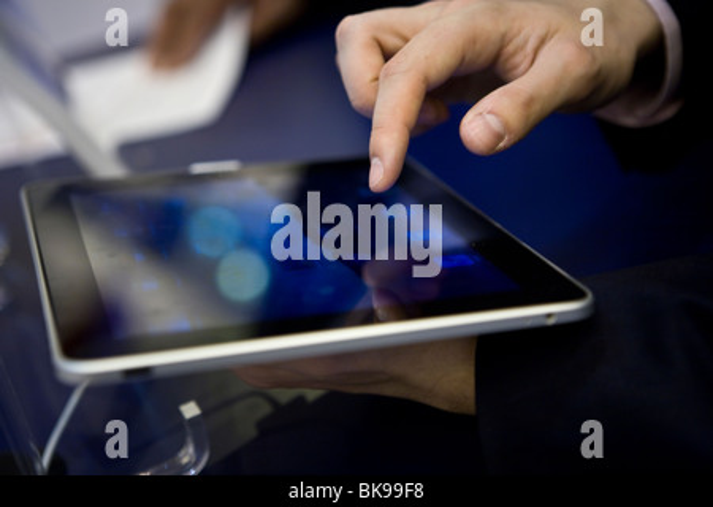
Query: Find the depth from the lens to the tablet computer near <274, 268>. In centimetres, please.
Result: 37.1 cm
